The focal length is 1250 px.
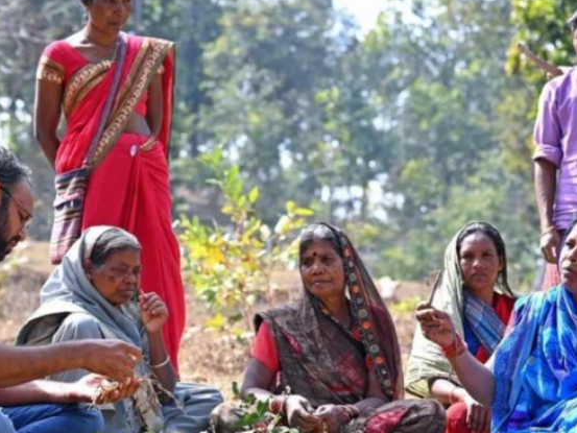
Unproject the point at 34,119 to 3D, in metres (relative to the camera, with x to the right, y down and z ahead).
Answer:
(-1.16, -0.44, 5.70)

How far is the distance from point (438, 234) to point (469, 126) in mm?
5853

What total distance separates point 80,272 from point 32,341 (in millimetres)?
317

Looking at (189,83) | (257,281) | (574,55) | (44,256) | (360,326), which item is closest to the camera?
(360,326)

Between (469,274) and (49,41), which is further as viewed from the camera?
(49,41)

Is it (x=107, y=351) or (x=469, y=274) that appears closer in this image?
(x=107, y=351)

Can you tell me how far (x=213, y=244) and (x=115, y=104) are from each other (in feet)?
8.18

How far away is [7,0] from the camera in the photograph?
19.6 m

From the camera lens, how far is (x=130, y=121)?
571 centimetres

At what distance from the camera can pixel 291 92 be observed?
4471 centimetres

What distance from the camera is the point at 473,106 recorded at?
153ft

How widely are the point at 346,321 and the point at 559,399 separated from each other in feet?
3.63

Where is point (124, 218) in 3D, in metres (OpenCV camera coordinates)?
(-0.74, 0.01, 5.64)

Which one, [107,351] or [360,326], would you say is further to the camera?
[360,326]

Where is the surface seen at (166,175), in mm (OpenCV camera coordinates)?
(-575, -192, 5876)

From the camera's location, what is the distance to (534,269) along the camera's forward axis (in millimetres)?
32769

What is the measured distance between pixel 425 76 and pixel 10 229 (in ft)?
148

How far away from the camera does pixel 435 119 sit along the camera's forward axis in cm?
4378

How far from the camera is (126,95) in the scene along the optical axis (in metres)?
5.68

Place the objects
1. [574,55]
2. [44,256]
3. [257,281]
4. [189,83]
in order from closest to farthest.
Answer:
1. [257,281]
2. [574,55]
3. [44,256]
4. [189,83]

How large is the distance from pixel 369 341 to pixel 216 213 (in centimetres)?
3605

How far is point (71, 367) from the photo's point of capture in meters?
3.57

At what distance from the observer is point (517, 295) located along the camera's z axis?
563cm
